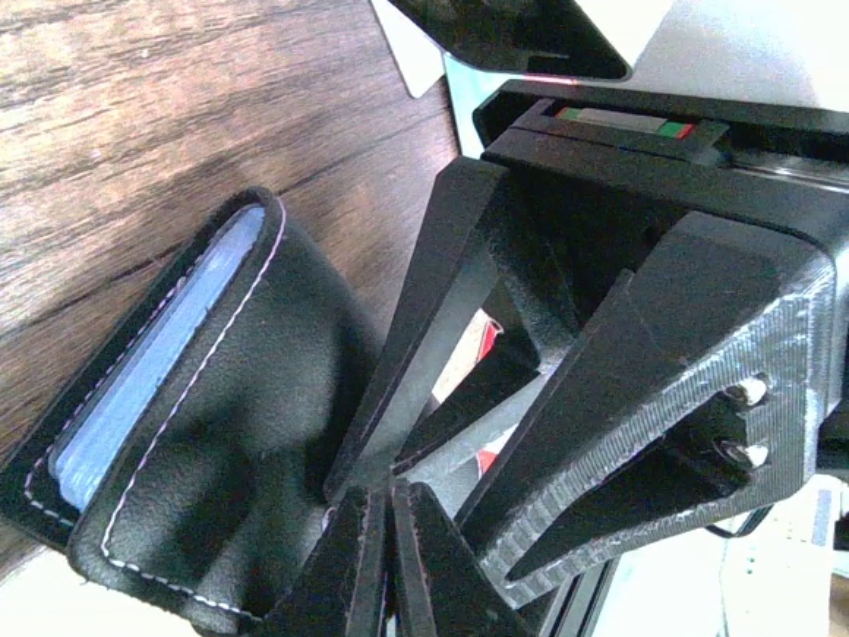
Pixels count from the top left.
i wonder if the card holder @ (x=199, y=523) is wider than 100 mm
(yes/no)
no

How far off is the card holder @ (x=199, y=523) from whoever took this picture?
3.7 in

